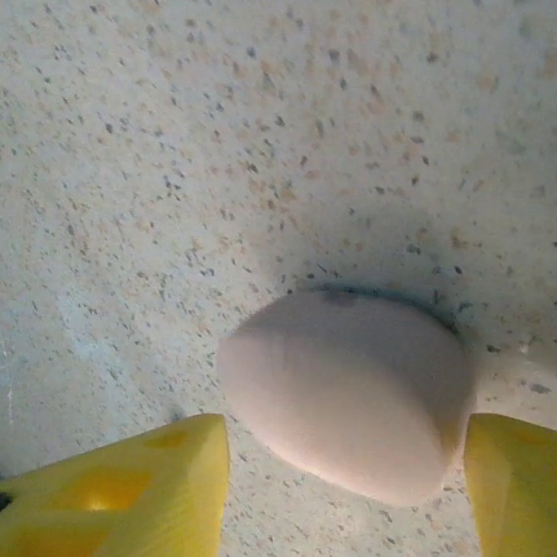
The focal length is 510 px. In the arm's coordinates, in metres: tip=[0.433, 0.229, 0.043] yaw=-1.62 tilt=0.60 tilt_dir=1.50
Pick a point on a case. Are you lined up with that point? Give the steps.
Case: at (344, 392)
Where the gripper would land if lowered vertically: (362, 422)
Offset right in the picture ≈ -0.004 m
Offset up in the picture ≈ 0.005 m
Picture right, in the arm's axes = (cos(yaw), sin(yaw)) = (cos(-1.62), sin(-1.62)) = (-0.049, -0.999)
Picture up, in the arm's axes = (-sin(yaw), cos(yaw)) = (0.999, -0.049)
Move = offset right × picture right + offset up × picture up = -0.004 × (-0.049, -0.999) + 0.005 × (0.999, -0.049) = (0.005, 0.004) m
Target = tip + move = (0.433, 0.229) + (0.005, 0.004) = (0.438, 0.233) m
Length of the move = √(0.005² + 0.004²) = 0.006 m
Lined up (within 0.02 m)? 0.006 < 0.02, so yes
